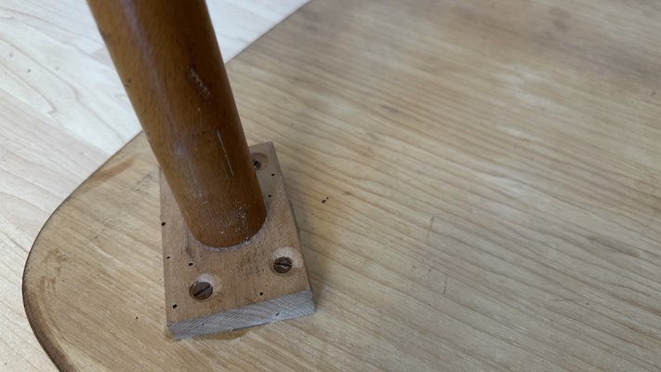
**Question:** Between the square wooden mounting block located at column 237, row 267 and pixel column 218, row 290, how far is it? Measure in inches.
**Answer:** 0.7in

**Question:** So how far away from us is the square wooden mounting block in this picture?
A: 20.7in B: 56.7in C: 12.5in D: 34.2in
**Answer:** A: 20.7in

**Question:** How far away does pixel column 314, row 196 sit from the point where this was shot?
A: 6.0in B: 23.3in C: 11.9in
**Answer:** B: 23.3in

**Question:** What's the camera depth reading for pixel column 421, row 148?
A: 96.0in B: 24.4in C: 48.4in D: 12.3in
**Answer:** B: 24.4in

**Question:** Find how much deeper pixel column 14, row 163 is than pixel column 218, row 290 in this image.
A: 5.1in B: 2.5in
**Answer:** A: 5.1in

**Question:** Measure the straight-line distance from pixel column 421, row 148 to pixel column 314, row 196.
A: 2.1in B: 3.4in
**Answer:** B: 3.4in

